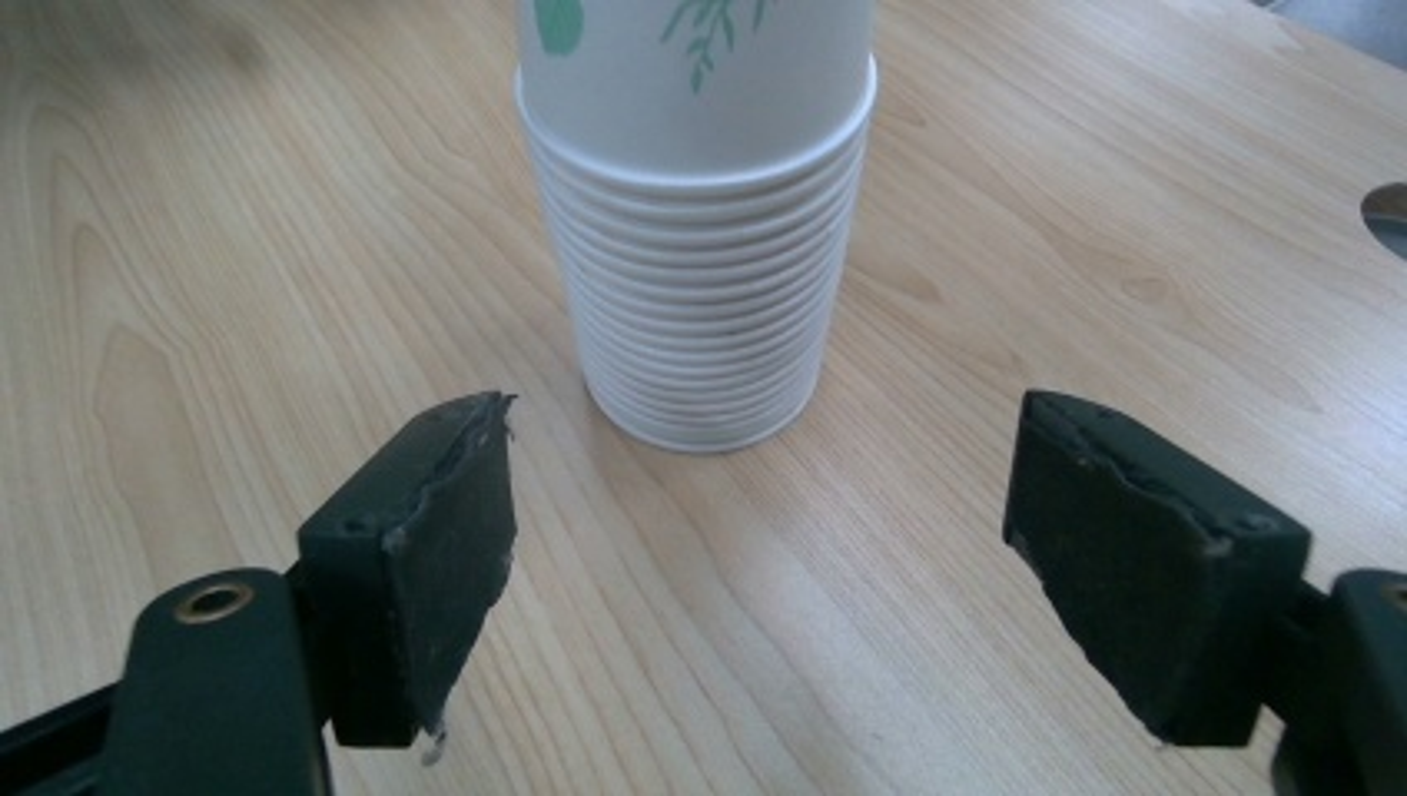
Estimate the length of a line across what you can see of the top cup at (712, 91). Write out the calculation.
Physical size ≈ 6.2 cm
Edge pixels: (522, 91), (864, 91)
Size in the image = 864 - 522 = 342 px
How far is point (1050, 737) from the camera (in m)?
0.161
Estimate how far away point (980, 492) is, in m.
0.195
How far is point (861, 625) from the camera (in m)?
0.175
